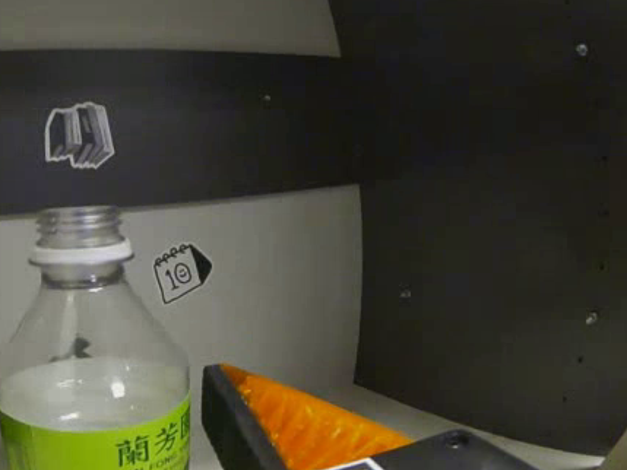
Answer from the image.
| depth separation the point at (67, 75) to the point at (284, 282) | 11.7cm |
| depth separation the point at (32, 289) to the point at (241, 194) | 7.9cm |
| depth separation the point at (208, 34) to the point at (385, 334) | 9.6cm |
